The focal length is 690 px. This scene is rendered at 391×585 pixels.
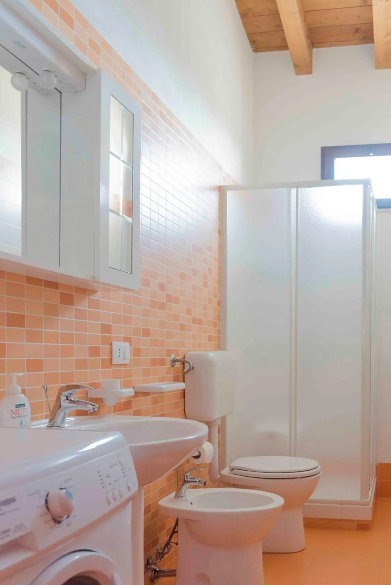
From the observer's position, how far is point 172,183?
307cm

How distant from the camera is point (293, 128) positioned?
491cm

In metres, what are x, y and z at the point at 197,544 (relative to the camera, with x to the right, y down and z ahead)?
(0.01, 0.95, 2.57)

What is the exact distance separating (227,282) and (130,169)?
177 centimetres

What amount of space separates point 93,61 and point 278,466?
203cm

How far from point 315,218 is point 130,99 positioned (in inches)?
73.5

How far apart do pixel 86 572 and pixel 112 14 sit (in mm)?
1993

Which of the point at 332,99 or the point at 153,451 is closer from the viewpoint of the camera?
the point at 153,451

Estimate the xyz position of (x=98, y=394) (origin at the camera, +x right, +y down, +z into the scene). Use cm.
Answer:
(-29, 31, 205)

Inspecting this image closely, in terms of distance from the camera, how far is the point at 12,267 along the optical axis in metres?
1.60

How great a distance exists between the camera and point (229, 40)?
13.8ft

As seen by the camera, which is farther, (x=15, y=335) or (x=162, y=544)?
(x=162, y=544)

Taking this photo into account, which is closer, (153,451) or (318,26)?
(153,451)

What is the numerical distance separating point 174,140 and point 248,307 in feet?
3.93

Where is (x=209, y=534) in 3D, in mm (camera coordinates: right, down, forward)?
(52, 886, 2495)

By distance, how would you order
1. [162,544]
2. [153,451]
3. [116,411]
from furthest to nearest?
[162,544]
[116,411]
[153,451]

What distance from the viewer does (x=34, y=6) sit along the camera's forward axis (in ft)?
6.11

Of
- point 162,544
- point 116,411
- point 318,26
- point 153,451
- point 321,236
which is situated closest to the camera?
point 153,451

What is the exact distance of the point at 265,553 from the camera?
127 inches

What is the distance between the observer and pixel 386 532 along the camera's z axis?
362 centimetres

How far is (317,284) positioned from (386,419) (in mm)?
1301

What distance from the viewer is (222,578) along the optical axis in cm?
256

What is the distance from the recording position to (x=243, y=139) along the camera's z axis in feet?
15.2
